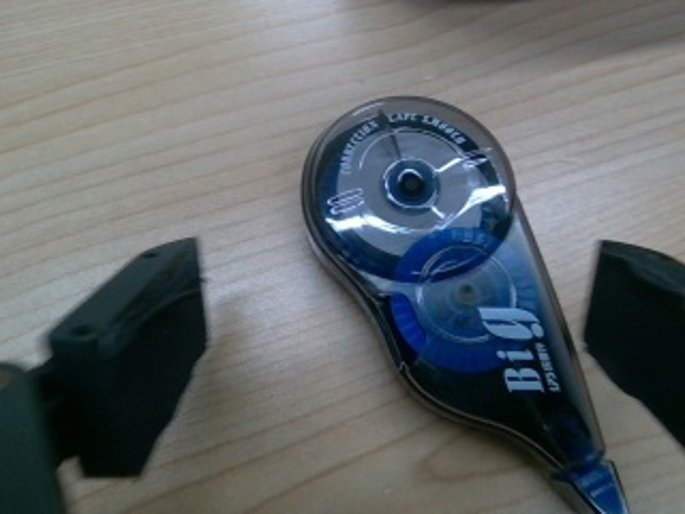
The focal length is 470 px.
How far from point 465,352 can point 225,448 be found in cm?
5.5

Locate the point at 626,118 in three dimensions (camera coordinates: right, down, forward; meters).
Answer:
(0.080, -0.039, 0.130)

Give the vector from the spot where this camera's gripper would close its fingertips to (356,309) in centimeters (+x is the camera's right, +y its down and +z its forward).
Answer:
(-0.8, 1.0, -0.1)

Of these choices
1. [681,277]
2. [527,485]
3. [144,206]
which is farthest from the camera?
[144,206]

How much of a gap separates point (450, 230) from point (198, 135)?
72 millimetres

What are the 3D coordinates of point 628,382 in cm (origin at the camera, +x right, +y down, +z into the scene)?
(5.1, 2.2, 8.2)

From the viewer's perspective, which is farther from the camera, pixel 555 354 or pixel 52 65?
pixel 52 65

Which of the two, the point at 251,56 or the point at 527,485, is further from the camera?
the point at 251,56

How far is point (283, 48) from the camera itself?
0.137 m

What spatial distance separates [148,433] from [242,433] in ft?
0.109

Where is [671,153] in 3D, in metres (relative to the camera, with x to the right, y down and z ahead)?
(0.091, -0.029, 0.126)

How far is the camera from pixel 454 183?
10.7 centimetres

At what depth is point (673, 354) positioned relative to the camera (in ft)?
0.229

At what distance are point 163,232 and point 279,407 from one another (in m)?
0.052

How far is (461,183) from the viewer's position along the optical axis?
10.8cm

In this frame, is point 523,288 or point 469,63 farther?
point 469,63

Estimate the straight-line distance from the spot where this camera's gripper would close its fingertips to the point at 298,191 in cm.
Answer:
3.1

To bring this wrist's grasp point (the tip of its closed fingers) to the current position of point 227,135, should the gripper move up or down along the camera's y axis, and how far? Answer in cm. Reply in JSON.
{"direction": "up", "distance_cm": 3.5}

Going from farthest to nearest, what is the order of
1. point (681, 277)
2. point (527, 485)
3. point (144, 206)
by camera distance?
point (144, 206) > point (527, 485) > point (681, 277)

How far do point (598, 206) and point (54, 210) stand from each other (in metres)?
0.140

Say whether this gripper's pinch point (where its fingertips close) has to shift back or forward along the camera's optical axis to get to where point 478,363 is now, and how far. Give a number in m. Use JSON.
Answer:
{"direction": "back", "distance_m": 0.019}

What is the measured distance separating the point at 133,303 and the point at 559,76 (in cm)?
13.0

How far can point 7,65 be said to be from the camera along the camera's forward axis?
134mm

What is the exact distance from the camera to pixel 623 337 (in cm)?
8.0

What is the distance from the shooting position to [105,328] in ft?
0.203

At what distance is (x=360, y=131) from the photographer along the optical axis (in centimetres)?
10.9

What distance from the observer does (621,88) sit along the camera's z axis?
0.133 metres
